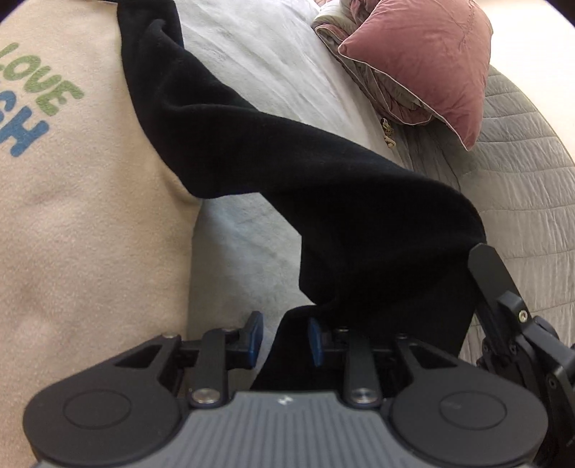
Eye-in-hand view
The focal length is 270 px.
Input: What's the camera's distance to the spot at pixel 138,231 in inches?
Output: 4.2
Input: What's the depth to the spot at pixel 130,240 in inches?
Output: 4.1
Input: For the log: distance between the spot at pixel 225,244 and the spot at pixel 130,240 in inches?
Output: 2.4
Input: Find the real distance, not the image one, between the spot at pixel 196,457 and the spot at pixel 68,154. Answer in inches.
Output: 4.9
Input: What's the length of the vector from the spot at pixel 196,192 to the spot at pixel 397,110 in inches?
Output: 32.3
